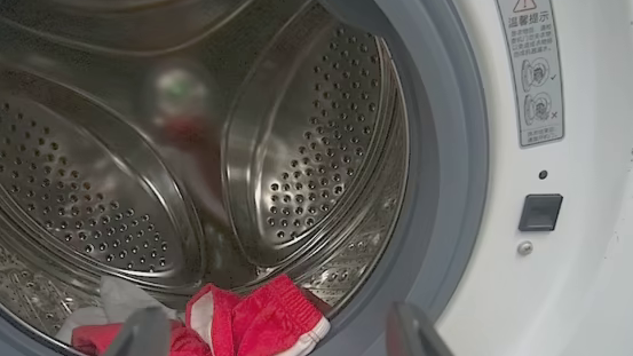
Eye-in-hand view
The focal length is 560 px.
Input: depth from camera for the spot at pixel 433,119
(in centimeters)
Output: roughly 29.5 centimeters
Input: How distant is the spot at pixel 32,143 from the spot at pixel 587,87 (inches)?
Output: roughly 21.7 inches
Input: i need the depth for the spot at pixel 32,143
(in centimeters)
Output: roughly 61.2 centimeters
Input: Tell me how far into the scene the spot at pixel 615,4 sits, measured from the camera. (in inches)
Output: roughly 11.1 inches
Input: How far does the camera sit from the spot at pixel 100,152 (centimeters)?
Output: roughly 62.4 centimeters
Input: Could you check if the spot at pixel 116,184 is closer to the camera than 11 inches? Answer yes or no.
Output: no
